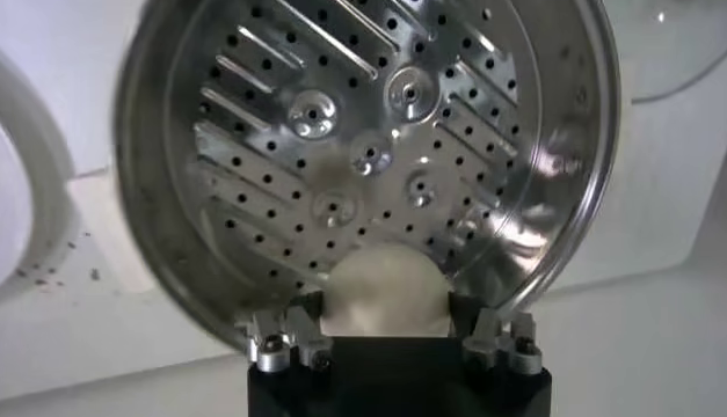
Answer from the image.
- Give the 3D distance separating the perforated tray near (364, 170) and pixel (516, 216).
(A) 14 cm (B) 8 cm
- (A) 14 cm
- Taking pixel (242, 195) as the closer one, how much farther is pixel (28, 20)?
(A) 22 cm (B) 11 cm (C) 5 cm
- (C) 5 cm
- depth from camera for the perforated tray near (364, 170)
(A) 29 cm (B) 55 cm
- (A) 29 cm
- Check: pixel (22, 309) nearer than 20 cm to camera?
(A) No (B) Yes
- (A) No
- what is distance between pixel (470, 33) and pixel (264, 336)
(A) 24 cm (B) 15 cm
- (A) 24 cm
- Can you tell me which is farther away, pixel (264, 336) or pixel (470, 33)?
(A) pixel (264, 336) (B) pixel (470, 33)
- (B) pixel (470, 33)
